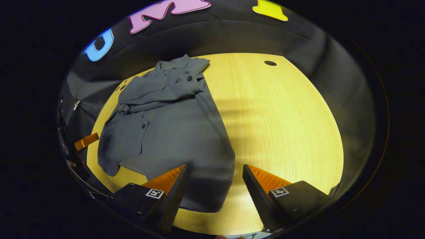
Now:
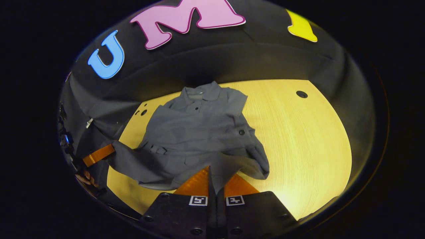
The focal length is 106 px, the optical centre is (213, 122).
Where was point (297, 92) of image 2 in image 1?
[265, 62]
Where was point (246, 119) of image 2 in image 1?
[205, 79]
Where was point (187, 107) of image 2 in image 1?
[158, 75]
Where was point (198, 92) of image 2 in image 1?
[170, 64]
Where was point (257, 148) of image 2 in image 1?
[206, 97]
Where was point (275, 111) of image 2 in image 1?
[235, 73]
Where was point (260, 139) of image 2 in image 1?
[213, 92]
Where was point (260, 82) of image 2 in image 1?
[229, 55]
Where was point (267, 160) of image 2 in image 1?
[216, 109]
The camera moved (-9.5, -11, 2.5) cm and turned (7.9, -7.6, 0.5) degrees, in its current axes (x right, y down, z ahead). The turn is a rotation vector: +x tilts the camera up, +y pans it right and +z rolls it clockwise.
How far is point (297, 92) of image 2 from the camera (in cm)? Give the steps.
In image 1: (265, 62)
Lens distortion: too large to triangulate
Depth ~ 35.8 cm
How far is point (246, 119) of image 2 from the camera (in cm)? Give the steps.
In image 1: (205, 79)
Lens distortion: too large to triangulate
Depth ~ 33.9 cm
